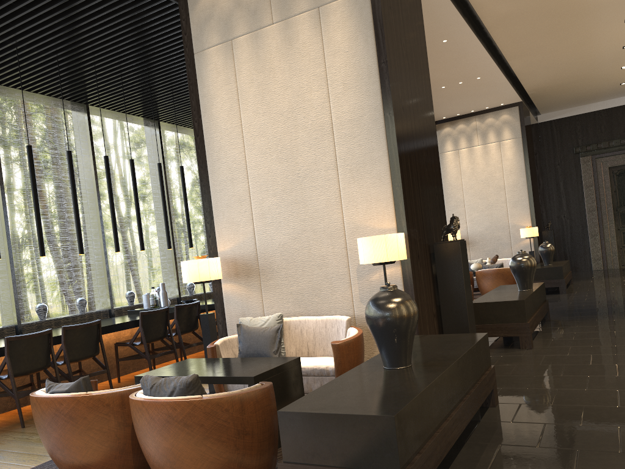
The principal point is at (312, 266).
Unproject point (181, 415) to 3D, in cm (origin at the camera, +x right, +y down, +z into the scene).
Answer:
(-63, 72, 262)

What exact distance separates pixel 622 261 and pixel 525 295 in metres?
10.1

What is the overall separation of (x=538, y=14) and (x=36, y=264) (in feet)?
26.4

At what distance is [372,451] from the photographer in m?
2.28

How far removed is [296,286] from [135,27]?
3488 millimetres

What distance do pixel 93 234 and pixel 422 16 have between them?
5.72m

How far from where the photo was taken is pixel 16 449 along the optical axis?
4185mm

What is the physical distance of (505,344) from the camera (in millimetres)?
5973

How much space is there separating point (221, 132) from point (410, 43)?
78.4 inches

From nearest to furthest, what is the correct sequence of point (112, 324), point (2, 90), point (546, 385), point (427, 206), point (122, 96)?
1. point (546, 385)
2. point (427, 206)
3. point (112, 324)
4. point (2, 90)
5. point (122, 96)

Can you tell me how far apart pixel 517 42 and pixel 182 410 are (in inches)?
347

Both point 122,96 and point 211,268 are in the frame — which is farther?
point 122,96

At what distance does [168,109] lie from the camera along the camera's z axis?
29.3ft

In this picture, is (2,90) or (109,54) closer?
(109,54)

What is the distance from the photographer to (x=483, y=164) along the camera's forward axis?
12.7m

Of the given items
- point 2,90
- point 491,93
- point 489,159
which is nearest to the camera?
point 2,90

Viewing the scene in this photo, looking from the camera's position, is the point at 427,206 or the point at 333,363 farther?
the point at 427,206

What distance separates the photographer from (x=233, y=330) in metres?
5.44

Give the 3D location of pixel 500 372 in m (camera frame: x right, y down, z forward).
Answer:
(1.66, 0.94, 4.77)

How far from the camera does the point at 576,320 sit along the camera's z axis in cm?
697

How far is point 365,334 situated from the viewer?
4737 millimetres

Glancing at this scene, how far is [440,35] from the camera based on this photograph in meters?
7.81

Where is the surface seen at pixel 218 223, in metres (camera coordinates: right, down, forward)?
(-0.94, -0.44, 5.43)
